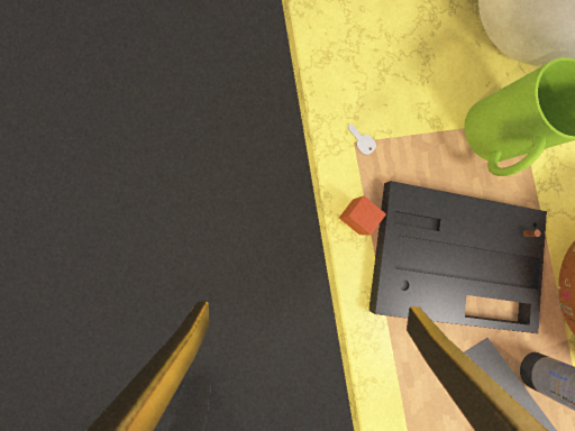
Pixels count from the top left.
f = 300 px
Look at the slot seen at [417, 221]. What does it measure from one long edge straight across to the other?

1.5cm

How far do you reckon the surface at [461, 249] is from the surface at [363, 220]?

13.6cm

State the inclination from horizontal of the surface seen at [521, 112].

90 degrees

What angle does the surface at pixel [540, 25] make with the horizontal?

75 degrees

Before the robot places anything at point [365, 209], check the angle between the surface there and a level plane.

0 degrees

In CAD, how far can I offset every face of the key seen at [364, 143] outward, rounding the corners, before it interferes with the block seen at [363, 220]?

5.5cm

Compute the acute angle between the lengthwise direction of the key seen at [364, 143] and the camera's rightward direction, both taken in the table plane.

48 degrees

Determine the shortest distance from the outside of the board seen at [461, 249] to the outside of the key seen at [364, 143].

3.9cm

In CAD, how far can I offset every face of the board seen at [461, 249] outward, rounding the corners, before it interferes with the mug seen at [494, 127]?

3.0cm

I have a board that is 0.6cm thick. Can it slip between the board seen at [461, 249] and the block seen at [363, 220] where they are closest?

yep

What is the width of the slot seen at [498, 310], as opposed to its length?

2.5cm

